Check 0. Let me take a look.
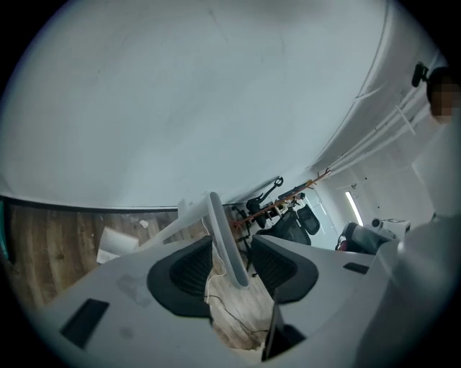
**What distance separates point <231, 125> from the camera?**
0.416 m

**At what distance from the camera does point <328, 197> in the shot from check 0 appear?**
3.243 m

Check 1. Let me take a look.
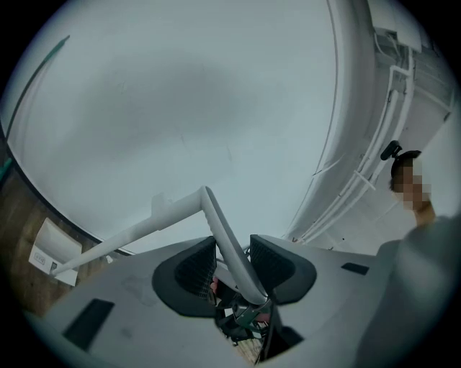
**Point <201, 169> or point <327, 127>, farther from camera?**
point <327, 127>

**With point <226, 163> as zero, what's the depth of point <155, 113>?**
-0.245 m

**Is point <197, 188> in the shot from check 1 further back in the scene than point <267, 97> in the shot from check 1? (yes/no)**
yes

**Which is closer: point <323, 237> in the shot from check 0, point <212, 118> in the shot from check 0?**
point <212, 118> in the shot from check 0

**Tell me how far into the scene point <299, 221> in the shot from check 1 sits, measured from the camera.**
2.567 m

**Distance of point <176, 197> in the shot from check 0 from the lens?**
0.759 m

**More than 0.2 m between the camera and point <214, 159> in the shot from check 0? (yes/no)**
yes

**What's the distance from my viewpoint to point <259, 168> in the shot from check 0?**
1.038 m

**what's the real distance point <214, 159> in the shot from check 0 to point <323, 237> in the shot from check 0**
4.854 m

